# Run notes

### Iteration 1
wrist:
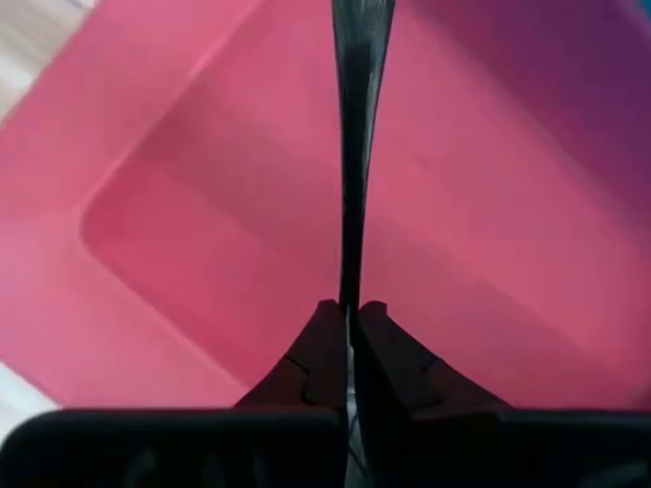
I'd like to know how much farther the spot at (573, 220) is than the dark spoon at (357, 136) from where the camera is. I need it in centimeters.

9.7 cm

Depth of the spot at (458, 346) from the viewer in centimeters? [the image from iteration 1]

19.5 cm


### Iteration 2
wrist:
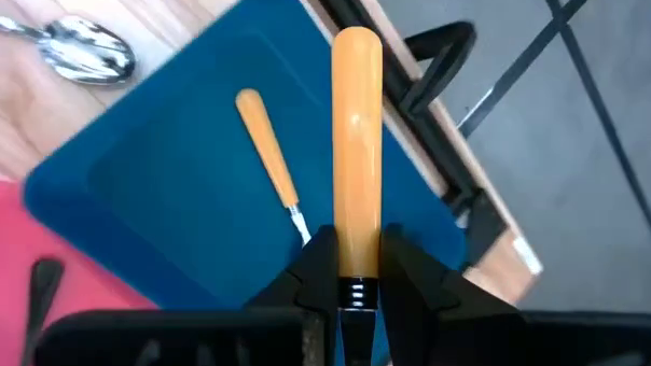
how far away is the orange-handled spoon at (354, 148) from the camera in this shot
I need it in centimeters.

10.3 cm


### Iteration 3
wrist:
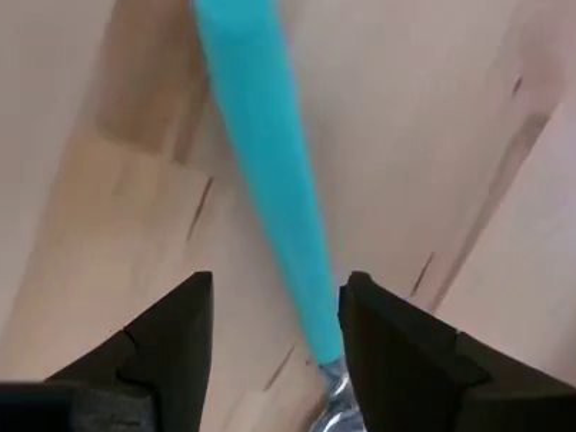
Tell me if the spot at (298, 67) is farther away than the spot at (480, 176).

no

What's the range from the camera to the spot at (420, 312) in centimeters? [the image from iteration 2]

6.6 cm


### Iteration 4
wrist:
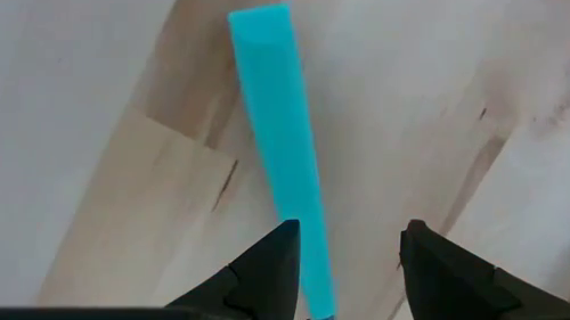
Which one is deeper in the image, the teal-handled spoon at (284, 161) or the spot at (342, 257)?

the spot at (342, 257)

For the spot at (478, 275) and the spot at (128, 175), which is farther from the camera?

the spot at (128, 175)

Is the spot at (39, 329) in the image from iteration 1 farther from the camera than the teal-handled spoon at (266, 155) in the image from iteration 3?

yes

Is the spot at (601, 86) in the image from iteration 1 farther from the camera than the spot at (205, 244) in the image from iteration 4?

yes

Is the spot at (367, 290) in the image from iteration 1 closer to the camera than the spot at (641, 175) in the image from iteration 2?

yes

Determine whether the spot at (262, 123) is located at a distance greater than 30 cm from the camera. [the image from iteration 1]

no

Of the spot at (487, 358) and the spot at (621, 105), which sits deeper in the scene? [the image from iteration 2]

the spot at (621, 105)

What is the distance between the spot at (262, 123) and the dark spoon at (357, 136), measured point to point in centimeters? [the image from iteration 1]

9.7 cm

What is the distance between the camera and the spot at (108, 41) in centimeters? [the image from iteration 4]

12.8 cm

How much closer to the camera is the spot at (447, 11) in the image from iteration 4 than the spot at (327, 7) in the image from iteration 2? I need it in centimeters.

12.8 cm

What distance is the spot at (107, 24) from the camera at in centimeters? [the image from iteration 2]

22.1 cm

